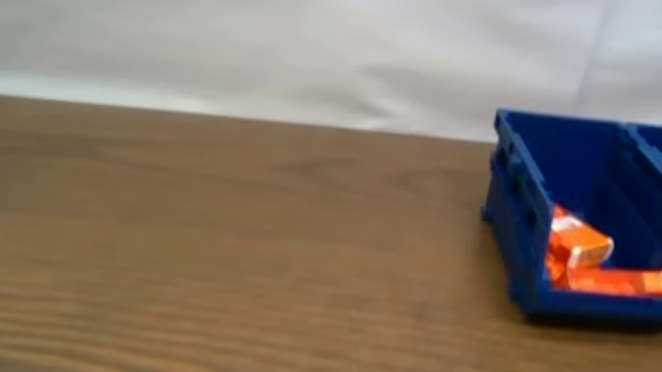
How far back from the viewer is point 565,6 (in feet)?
1.79

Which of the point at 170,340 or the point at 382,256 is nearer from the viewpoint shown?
the point at 170,340

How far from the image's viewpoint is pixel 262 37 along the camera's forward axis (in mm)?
579

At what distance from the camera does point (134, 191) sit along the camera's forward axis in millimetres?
477

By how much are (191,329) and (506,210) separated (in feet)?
0.73

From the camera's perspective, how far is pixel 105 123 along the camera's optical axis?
1.910ft

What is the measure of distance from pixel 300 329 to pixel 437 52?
32.0 centimetres

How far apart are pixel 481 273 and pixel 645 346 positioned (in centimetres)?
10.9

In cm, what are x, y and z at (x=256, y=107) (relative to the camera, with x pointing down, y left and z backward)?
(-7.5, 7.2, -61.2)

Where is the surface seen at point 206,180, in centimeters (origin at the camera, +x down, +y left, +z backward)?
(-0.4, 10.0, -50.2)

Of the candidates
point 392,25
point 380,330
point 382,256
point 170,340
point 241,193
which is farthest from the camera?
point 392,25

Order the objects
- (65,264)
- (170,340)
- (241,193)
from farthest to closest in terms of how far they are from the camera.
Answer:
(241,193) → (65,264) → (170,340)

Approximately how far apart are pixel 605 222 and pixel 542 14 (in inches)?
7.91

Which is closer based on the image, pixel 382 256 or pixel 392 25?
pixel 382 256

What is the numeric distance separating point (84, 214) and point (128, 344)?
0.472ft

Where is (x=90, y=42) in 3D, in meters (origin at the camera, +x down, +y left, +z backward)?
(-0.134, 0.226, -0.593)

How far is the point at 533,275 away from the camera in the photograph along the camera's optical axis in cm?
35.9

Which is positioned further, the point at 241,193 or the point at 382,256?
the point at 241,193

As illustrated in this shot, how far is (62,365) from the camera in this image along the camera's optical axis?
12.46 inches

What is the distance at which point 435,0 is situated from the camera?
553mm

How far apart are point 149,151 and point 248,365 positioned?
270 mm

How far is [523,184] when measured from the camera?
0.39m

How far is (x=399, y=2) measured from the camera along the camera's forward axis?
55.6 centimetres
